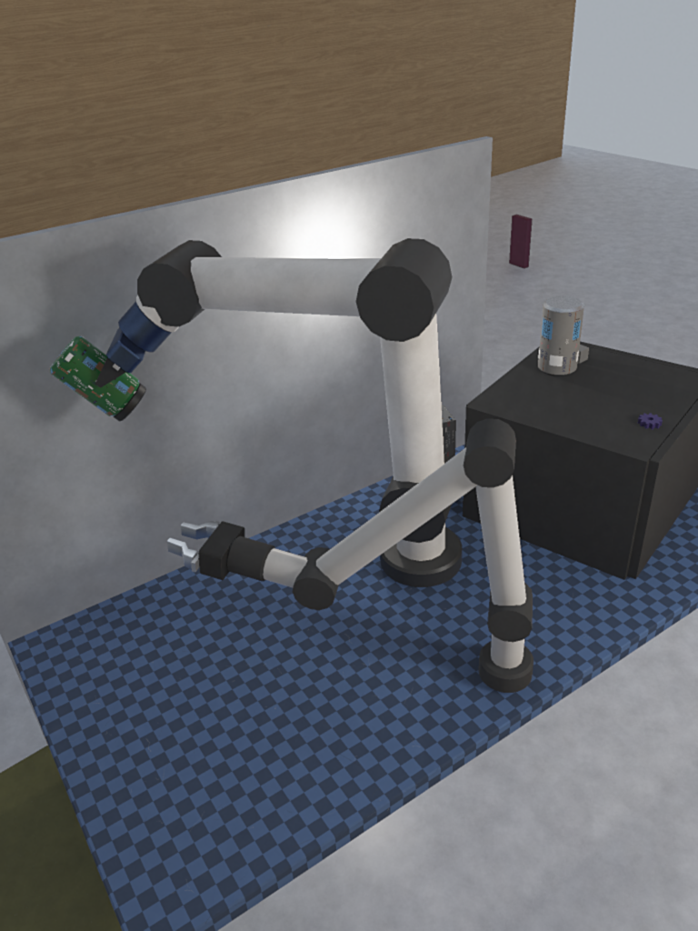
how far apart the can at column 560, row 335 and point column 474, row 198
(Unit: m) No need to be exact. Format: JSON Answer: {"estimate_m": 0.6}
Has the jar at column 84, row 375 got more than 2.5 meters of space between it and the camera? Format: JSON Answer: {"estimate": false}
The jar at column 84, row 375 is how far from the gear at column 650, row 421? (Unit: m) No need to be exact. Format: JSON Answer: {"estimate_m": 0.9}
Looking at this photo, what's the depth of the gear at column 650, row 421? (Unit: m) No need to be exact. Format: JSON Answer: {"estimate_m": 1.2}
